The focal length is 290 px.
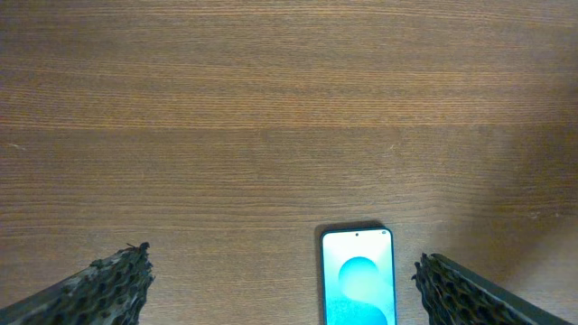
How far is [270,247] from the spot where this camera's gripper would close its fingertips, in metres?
0.21

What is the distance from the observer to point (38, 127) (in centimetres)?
28.7

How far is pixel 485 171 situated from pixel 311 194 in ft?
0.65

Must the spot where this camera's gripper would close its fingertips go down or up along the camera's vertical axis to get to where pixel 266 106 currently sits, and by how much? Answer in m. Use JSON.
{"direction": "up", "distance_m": 0.093}

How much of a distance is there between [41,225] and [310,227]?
10.46 inches

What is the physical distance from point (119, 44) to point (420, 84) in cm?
31.8

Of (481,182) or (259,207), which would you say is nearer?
(259,207)

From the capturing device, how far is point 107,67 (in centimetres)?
29.3

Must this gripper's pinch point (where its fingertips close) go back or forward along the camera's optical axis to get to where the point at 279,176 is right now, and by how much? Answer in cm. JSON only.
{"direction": "forward", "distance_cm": 21.0}

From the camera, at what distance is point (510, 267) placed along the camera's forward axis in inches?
12.76

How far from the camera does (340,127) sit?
312mm

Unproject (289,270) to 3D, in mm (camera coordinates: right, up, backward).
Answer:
(0, -111, -303)

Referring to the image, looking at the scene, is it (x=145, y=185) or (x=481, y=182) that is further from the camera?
(x=481, y=182)

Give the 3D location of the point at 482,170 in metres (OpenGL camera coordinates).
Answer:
(0.215, -0.008, -0.324)

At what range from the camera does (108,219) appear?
0.29 meters

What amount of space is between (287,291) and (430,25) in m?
0.33

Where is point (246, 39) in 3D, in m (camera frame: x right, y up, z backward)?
(-0.045, 0.129, -0.305)

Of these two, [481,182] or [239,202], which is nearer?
[239,202]

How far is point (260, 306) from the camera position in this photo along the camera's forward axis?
300 millimetres

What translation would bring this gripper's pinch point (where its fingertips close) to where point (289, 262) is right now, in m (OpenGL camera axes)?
(0.001, -0.069, -0.208)

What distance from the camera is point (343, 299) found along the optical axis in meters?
0.30

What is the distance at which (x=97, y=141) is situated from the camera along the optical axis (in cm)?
29.1

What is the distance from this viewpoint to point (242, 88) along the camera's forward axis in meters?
0.30

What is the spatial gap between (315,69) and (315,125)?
0.06 meters

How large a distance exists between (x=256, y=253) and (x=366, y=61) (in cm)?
23.4
